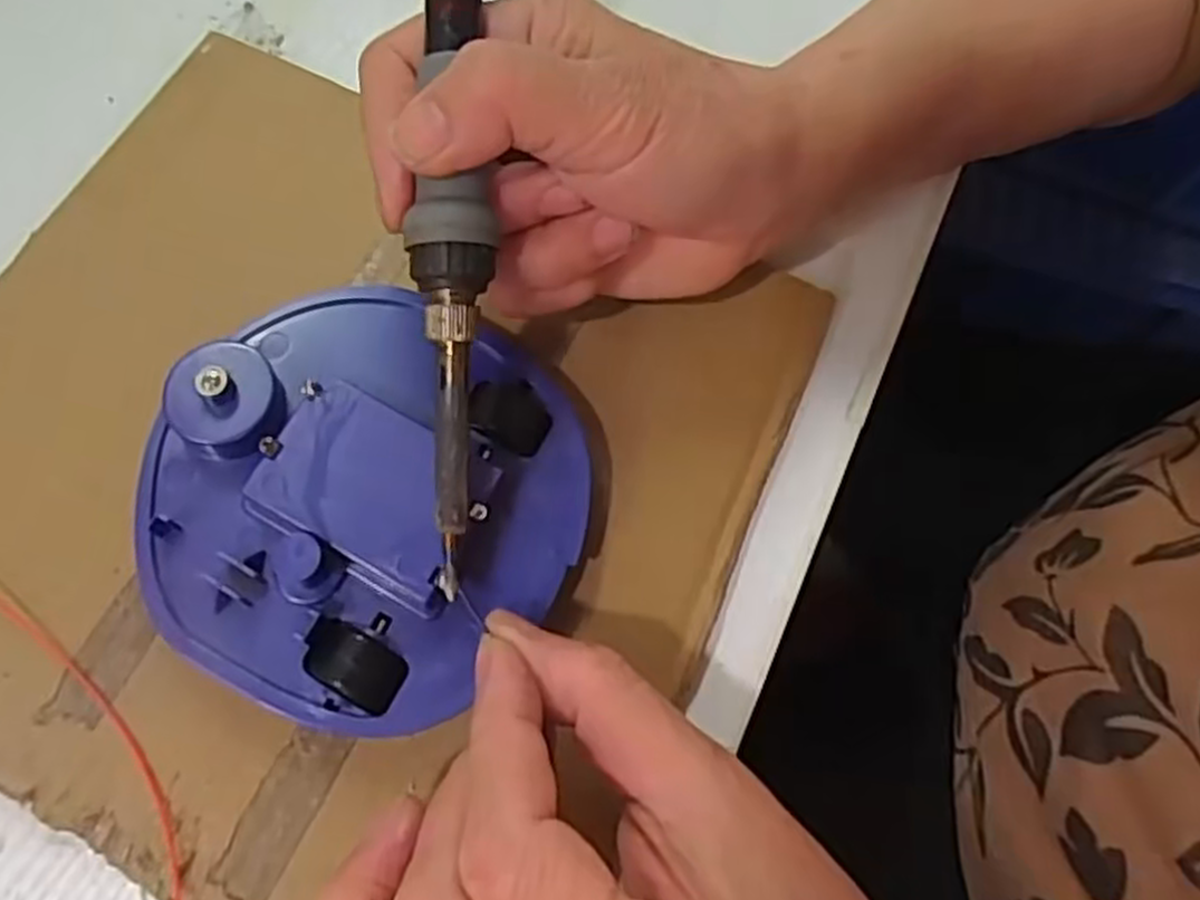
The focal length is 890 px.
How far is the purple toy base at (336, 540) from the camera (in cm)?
22.4
